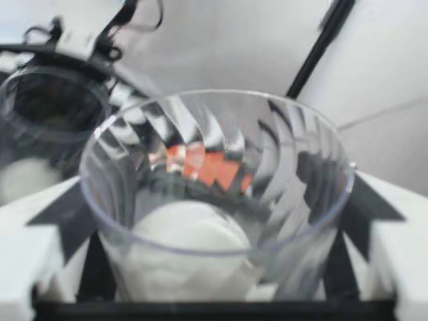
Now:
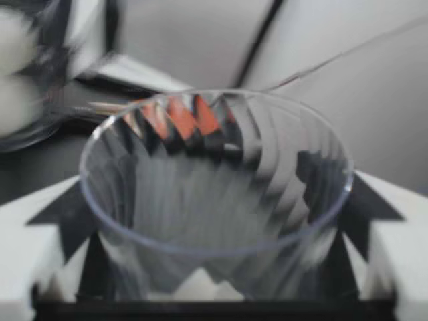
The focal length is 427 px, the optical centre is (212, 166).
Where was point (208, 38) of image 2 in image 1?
[237, 87]
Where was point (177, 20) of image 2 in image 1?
[209, 69]
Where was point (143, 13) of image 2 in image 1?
[178, 60]
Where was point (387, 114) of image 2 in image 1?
[410, 176]
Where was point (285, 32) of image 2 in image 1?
[312, 88]
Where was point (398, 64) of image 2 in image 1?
[423, 128]
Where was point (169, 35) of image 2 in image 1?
[201, 82]
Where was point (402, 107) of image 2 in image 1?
[426, 170]
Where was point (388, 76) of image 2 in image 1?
[413, 139]
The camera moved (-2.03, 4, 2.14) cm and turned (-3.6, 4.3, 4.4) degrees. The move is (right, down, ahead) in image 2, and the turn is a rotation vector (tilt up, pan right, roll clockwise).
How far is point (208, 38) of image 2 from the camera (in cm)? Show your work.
Match in image 1: (237, 87)
Lens distortion: small
Corrected for the turn = (237, 87) rotated by (3.6, -4.3, -4.4) degrees = (198, 59)
Parallax in y = 59 − 38 = 21 px
Pixels from centre = 59 − 166 = -107 px
Depth = (focal length × move down − pixels from centre × move ahead) ÷ parallax = (427 × 4 − (-107) × 2.14) ÷ 21 = (1708 − (-228.98)) ÷ 21 = 1936.98 ÷ 21 = 92.2 cm
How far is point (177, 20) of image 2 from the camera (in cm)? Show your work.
Match in image 1: (209, 69)
Lens distortion: small
Corrected for the turn = (209, 69) rotated by (3.6, -4.3, -4.4) degrees = (168, 42)
Parallax in y = 42 − 20 = 22 px
Pixels from centre = 42 − 166 = -124 px
Depth = (focal length × move down − pixels from centre × move ahead) ÷ parallax = (427 × 4 − (-124) × 2.14) ÷ 22 = (1708 − (-265.36)) ÷ 22 = 1973.36 ÷ 22 = 89.7 cm
